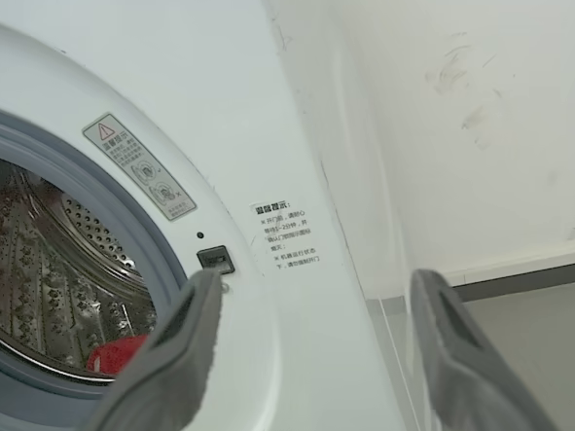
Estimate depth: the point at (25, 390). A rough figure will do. ~20 inches
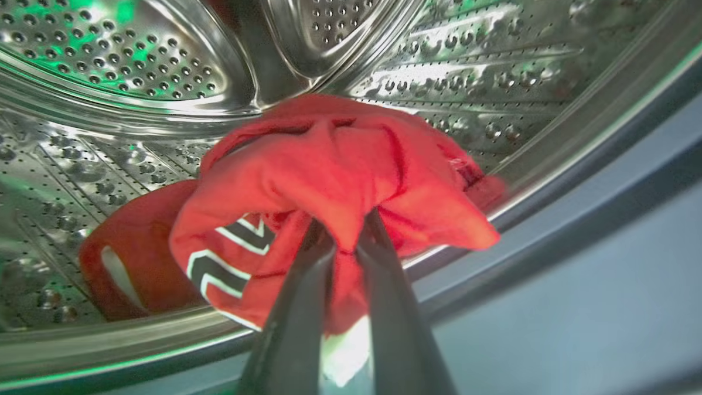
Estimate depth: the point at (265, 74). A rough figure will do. ~14 inches
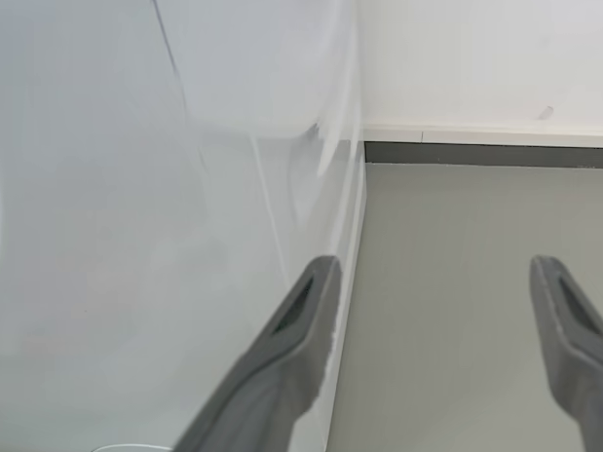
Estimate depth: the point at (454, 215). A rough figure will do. ~29 inches
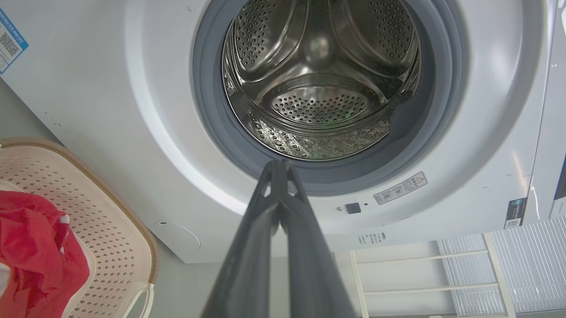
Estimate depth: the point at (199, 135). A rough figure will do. ~14 inches
